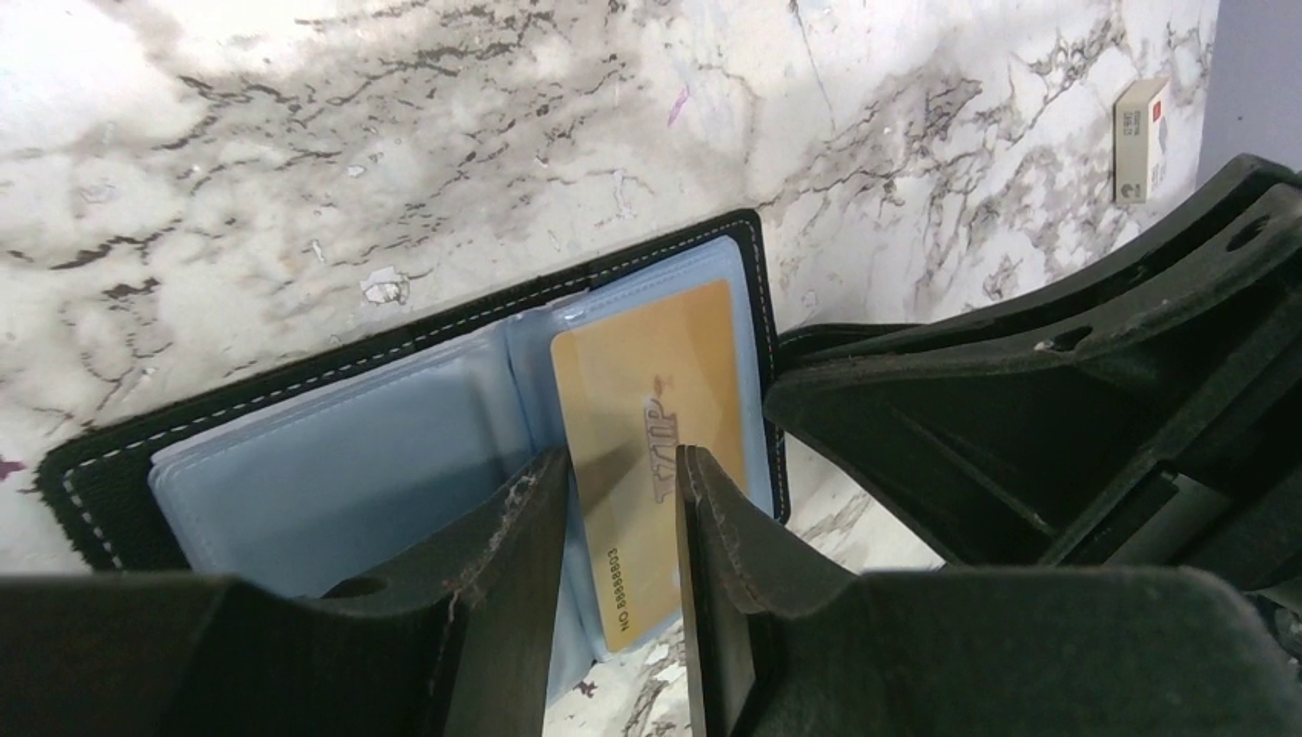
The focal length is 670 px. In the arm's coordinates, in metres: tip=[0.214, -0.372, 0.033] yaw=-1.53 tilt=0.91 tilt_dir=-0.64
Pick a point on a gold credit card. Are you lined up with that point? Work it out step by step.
Gold credit card: at (644, 361)
Going straight down, the gripper lands at: (609, 453)
Gap right in the picture ≈ 0.010 m
Gap up in the picture ≈ 0.021 m
Picture right, in the arm's axes = (cos(yaw), sin(yaw)) = (cos(-1.53), sin(-1.53)) = (0.041, -0.999)
Picture up, in the arm's axes = (-sin(yaw), cos(yaw)) = (0.999, 0.041)
Move = gap right * picture right + gap up * picture up = 0.010 * (0.041, -0.999) + 0.021 * (0.999, 0.041) = (0.021, -0.009) m
New position = tip + move = (0.214, -0.372) + (0.021, -0.009) = (0.235, -0.381) m
Length of the move = sqrt(0.021^2 + (-0.009)^2) = 0.023 m
Lined up (within 0.02 m)? 0.023 >= 0.02, so no
